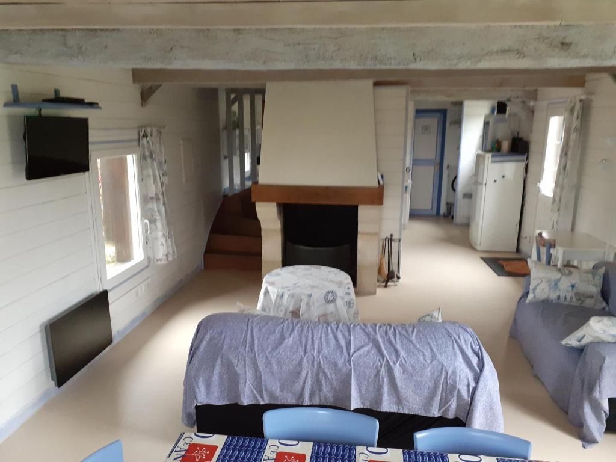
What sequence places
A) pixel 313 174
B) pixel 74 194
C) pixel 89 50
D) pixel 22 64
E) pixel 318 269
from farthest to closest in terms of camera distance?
pixel 313 174 → pixel 318 269 → pixel 74 194 → pixel 22 64 → pixel 89 50

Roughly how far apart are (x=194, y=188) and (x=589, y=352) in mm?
4624

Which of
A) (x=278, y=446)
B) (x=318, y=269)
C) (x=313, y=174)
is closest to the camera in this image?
(x=278, y=446)

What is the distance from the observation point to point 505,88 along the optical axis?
5.62 m

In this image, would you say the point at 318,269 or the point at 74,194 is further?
the point at 318,269

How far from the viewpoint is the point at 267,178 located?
16.9ft

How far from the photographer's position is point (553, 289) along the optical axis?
388 cm

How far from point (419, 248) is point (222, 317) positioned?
5083 millimetres

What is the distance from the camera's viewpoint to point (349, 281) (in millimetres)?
3900

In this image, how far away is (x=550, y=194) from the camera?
6.08 metres

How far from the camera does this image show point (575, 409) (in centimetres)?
303

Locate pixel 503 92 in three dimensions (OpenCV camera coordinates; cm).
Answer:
(275, -195, 660)

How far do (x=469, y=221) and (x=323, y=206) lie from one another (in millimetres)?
4401

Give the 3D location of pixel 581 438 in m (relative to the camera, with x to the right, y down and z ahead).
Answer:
(1.70, 1.29, 2.92)

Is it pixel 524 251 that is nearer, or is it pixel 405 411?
pixel 405 411

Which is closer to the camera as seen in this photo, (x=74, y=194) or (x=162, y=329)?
(x=74, y=194)

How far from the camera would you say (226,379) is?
261 cm

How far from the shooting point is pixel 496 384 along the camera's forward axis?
2498 mm

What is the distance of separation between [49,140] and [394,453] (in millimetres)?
2824

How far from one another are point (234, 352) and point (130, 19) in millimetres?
1712

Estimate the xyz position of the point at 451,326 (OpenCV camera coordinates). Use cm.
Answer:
(79, 53, 259)

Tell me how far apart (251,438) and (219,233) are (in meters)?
4.89

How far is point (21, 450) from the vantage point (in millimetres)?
2807
